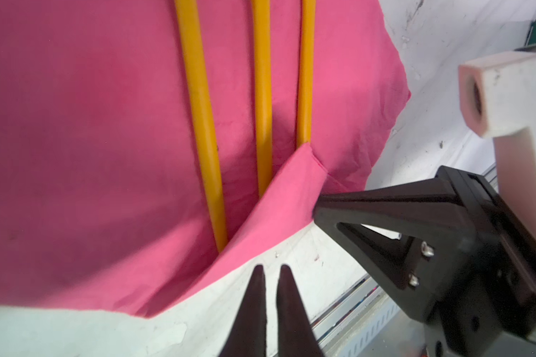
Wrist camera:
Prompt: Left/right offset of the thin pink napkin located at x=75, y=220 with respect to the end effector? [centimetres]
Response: Left 7.1 cm

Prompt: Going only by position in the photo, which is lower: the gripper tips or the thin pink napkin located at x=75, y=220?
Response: The gripper tips

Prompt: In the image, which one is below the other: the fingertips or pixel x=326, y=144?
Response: The fingertips

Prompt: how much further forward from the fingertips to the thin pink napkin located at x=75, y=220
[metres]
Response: 0.005 m

